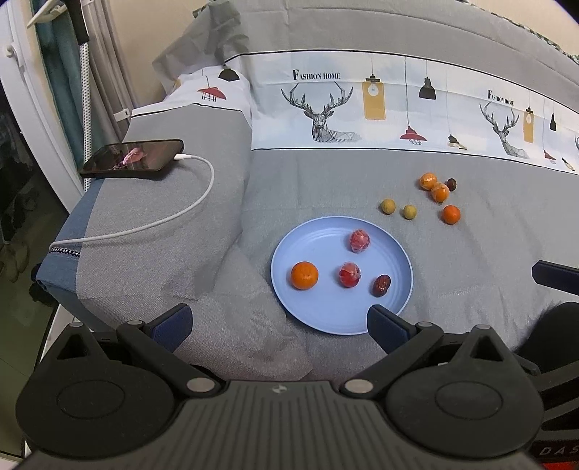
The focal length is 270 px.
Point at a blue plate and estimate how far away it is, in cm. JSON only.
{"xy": [330, 307], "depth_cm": 34.3}
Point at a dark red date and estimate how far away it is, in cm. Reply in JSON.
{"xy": [383, 281], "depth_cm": 34.3}
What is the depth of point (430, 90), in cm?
58.8
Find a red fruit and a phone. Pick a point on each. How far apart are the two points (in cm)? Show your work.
Red fruit: pixel (348, 274), depth ≈ 34.6 cm
Phone: pixel (143, 159), depth ≈ 31.0 cm
Difference across the image ≈ 31.0 cm
Depth difference = 34.6 - 31.0 = 3.6 cm
Total distance = sqrt(difference across the image^2 + depth difference^2) = sqrt(31.0^2 + 3.6^2) = 31.2 cm
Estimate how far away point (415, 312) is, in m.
0.328
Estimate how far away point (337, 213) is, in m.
0.465
